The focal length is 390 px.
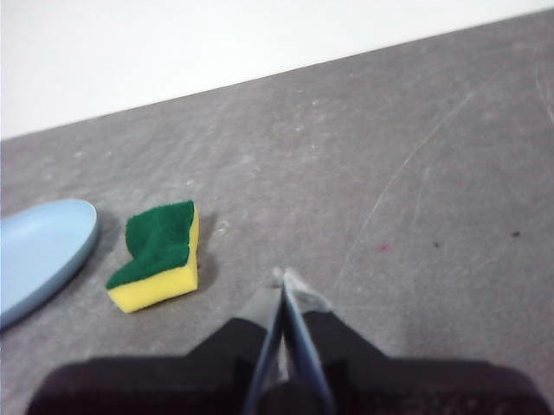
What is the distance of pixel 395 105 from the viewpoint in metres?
0.50

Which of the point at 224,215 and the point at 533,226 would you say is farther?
the point at 224,215

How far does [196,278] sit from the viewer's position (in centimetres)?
31.7

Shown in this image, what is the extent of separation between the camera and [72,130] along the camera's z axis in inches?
32.84

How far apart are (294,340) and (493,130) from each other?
1.214ft

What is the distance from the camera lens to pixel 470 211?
0.31 meters

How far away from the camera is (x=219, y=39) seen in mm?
742

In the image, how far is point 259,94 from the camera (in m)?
0.69

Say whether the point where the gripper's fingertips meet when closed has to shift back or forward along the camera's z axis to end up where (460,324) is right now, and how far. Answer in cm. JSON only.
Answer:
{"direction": "forward", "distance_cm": 9.9}

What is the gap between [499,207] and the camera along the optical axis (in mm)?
301

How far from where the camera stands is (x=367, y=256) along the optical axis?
299 millimetres

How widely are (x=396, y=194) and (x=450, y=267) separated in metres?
0.10

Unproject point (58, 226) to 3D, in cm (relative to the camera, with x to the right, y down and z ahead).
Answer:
(-26.3, 2.3, 45.8)

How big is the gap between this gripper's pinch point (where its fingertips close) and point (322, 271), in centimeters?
17.0

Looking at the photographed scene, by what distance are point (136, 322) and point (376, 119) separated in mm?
348

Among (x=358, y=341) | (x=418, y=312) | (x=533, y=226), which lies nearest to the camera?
(x=358, y=341)

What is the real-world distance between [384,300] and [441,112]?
0.908 feet

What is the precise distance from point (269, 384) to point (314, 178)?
0.33 meters

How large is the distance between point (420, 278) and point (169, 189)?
1.070 feet

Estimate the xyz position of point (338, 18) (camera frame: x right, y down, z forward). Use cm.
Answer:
(9.8, -33.4, 69.7)

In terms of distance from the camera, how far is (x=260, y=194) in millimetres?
415

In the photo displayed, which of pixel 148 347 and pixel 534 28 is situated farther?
pixel 534 28

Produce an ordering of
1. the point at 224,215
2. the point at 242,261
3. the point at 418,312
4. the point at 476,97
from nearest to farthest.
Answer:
the point at 418,312, the point at 242,261, the point at 224,215, the point at 476,97

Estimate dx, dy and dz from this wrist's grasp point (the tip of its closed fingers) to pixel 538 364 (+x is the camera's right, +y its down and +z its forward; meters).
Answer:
(0.132, 0.056, 0.069)

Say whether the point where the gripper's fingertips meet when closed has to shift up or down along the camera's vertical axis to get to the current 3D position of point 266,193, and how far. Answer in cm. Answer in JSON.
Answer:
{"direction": "up", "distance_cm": 4.0}

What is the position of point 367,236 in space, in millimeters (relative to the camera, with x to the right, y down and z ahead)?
(68, 25, 317)

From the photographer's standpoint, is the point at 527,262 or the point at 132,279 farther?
the point at 132,279
